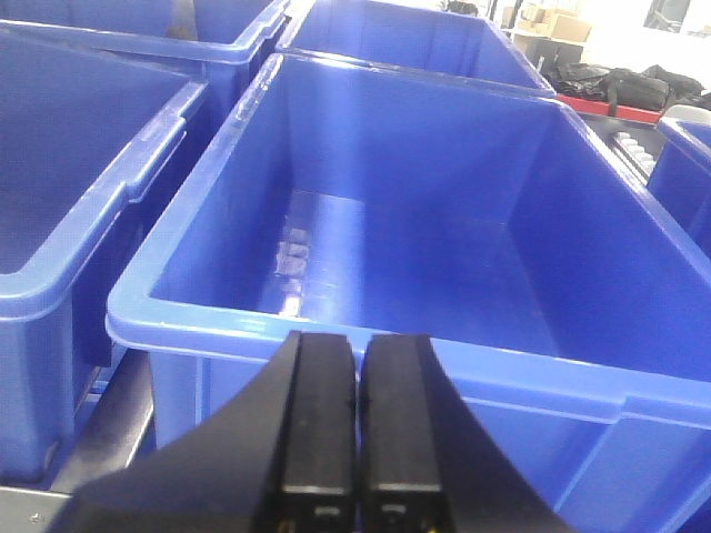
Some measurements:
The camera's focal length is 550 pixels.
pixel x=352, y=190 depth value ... 0.694 m
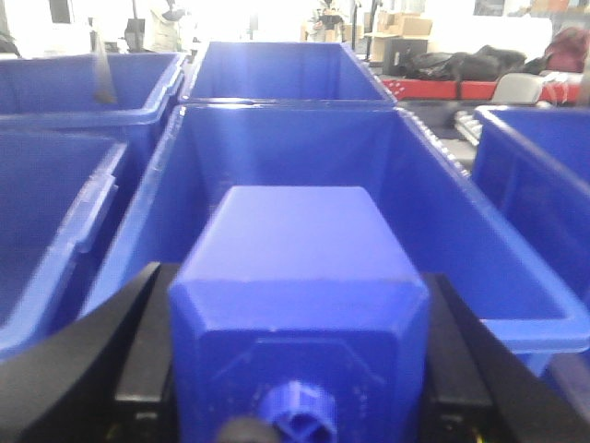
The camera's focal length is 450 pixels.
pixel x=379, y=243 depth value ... 0.092 m
